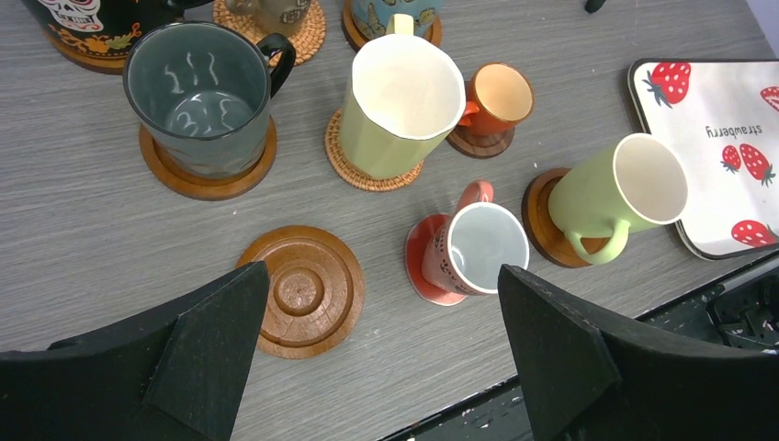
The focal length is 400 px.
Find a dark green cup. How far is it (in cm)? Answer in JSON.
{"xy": [201, 83], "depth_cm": 30.8}
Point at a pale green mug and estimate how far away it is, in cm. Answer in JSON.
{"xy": [617, 197], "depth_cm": 32.0}
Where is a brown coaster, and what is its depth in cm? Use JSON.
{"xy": [317, 282], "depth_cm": 33.5}
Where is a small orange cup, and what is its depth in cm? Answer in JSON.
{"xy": [499, 91], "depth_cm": 37.0}
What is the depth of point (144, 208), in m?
0.319
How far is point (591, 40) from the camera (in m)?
0.513
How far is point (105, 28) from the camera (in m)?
0.296
